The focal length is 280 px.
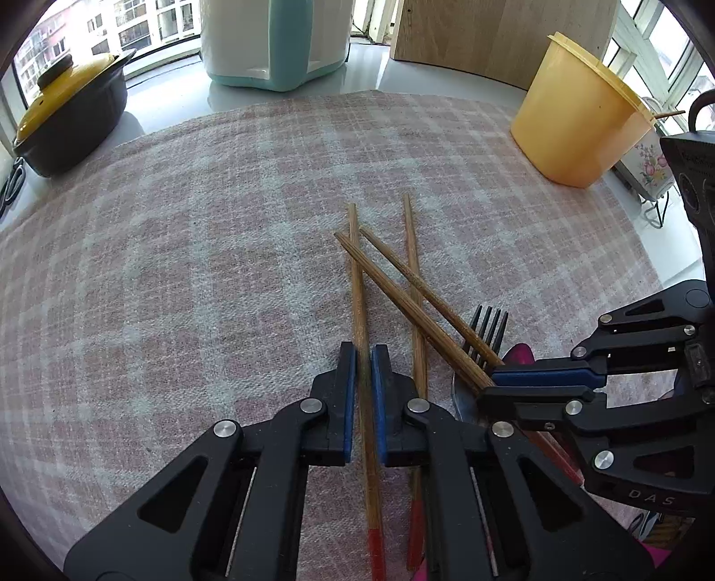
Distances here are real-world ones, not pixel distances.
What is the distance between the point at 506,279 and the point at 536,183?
0.440ft

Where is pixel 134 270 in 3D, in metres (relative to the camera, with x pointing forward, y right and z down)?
(0.123, -0.132, -0.007)

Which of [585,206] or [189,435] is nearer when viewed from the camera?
[189,435]

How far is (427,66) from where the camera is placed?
0.30 meters

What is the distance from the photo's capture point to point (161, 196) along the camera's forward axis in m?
0.14

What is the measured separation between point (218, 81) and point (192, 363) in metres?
0.28

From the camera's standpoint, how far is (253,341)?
0.12m

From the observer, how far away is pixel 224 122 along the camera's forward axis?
18.2cm

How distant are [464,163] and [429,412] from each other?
197 mm

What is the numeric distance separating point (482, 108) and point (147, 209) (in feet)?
1.17

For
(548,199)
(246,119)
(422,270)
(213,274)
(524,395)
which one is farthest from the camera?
(548,199)

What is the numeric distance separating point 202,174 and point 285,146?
2.47 inches

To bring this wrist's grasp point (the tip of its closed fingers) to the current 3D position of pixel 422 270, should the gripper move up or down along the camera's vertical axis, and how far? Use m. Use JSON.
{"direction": "up", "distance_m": 0.041}

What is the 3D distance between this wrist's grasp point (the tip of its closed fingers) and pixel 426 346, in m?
0.04

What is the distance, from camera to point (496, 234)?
173 mm

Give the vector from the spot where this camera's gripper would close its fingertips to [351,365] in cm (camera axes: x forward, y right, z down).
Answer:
(-2.8, -0.3, -0.3)

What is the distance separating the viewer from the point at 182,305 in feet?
0.40

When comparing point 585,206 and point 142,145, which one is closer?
point 142,145

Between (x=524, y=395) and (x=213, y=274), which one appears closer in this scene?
(x=524, y=395)

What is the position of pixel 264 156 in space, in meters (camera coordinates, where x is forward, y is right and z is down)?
(0.170, -0.065, -0.088)

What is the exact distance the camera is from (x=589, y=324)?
159 mm

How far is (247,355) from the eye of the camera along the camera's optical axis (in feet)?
0.39

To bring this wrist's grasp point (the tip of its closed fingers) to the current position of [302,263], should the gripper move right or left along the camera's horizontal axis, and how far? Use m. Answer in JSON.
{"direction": "left", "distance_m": 0.029}

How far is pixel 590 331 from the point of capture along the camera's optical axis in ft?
0.51

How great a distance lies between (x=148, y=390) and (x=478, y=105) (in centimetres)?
40.3

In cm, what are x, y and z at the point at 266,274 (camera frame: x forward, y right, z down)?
(13.7, -4.8, -0.4)

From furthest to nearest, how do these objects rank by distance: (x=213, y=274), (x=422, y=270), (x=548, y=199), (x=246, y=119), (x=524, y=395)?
1. (x=548, y=199)
2. (x=246, y=119)
3. (x=422, y=270)
4. (x=213, y=274)
5. (x=524, y=395)
